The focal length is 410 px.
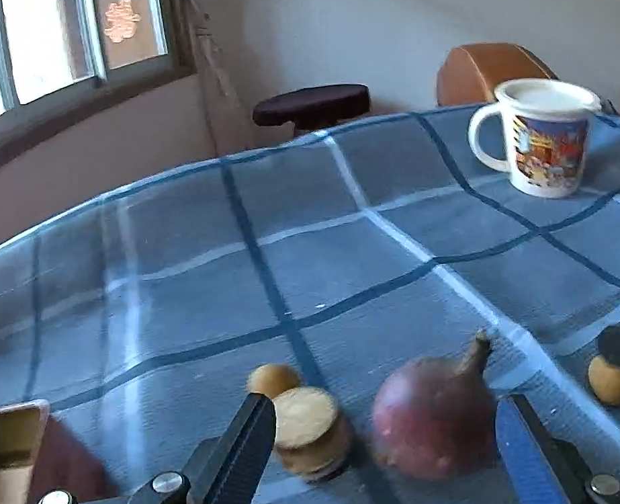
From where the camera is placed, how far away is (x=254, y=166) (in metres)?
0.386

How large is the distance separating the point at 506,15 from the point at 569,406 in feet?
8.169

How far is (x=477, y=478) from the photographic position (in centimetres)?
14.1

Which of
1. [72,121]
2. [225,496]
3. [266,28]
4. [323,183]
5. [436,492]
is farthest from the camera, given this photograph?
[266,28]

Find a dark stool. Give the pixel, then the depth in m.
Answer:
(312, 105), 1.960 m

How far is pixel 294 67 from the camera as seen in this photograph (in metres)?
2.406

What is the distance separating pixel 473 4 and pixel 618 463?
8.208 ft

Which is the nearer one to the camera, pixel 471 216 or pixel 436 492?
pixel 436 492

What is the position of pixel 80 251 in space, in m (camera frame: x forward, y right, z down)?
(0.342, -0.215, -0.005)

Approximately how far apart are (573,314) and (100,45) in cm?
195.8

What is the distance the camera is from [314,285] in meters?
0.285

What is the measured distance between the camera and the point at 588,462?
128 millimetres

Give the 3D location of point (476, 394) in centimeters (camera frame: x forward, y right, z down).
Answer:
(13.6, 6.0, 5.2)

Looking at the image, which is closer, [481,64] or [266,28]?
[481,64]

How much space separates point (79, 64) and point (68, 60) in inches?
3.05

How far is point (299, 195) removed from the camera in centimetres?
37.1

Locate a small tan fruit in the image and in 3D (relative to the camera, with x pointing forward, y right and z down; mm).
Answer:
(272, 379), at (191, -19, 60)

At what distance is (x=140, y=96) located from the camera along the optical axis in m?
1.749

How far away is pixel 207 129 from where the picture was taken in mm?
2355
